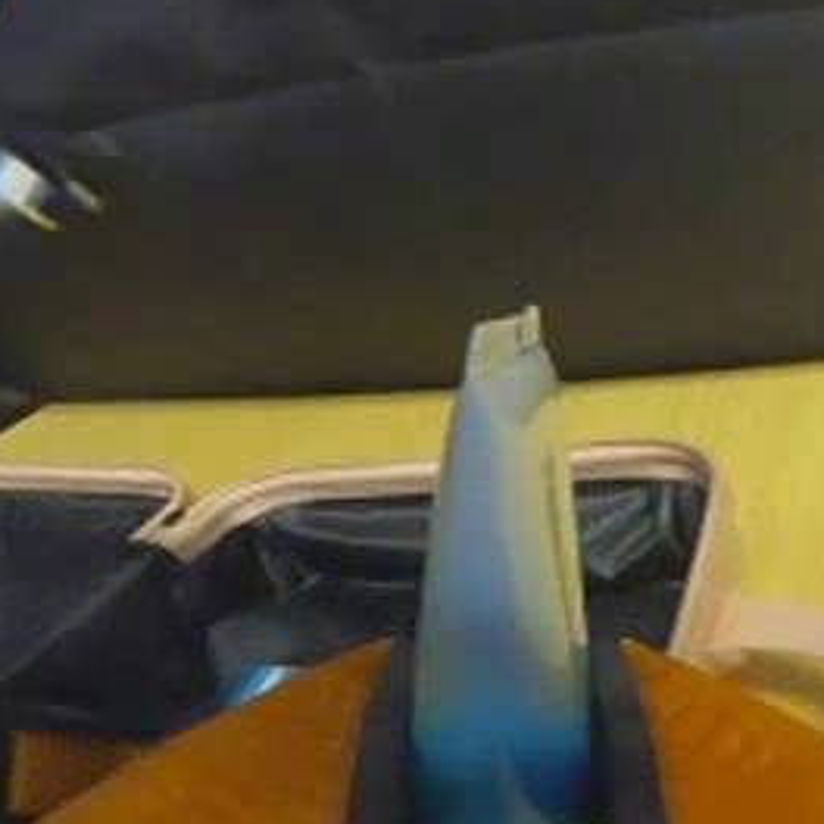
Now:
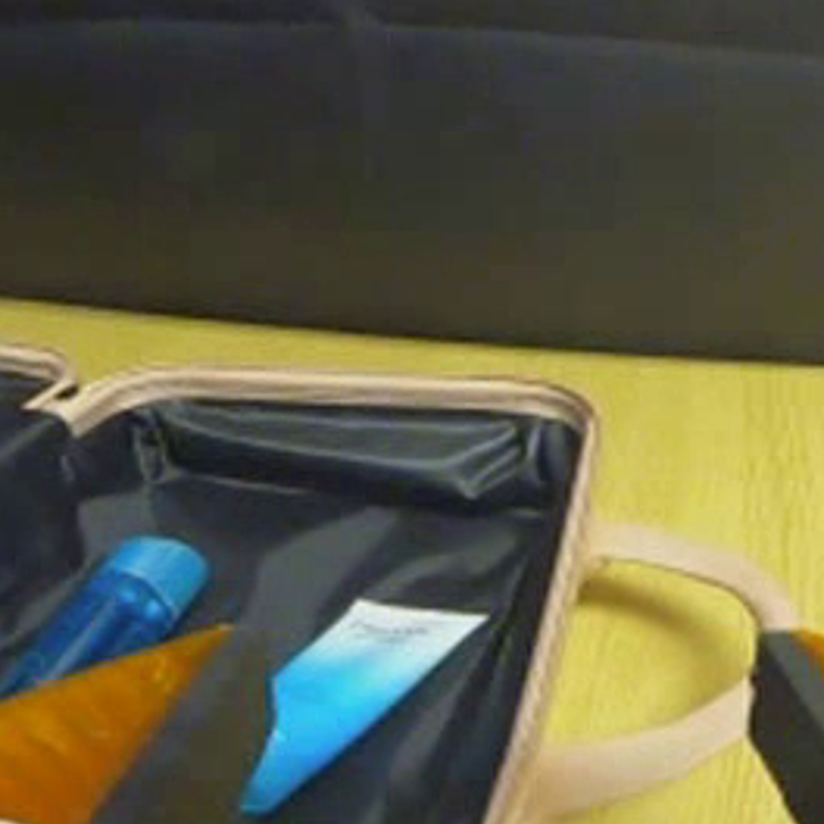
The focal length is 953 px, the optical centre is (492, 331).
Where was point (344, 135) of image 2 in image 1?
[412, 188]
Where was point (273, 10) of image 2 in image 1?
[284, 75]
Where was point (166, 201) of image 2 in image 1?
[260, 291]
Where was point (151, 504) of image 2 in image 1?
[289, 615]
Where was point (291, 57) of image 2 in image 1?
[327, 119]
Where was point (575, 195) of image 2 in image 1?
[679, 200]
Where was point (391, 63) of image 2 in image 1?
[431, 102]
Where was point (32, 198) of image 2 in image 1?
[132, 312]
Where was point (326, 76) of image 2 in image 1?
[369, 130]
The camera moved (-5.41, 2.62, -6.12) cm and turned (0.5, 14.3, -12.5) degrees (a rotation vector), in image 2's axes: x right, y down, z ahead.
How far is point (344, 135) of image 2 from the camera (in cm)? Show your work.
Match in image 1: (412, 188)
Lens distortion: too large to triangulate
Depth ≈ 50.3 cm
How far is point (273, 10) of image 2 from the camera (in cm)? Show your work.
Match in image 1: (284, 75)
Lens distortion: too large to triangulate
Depth ≈ 46.5 cm
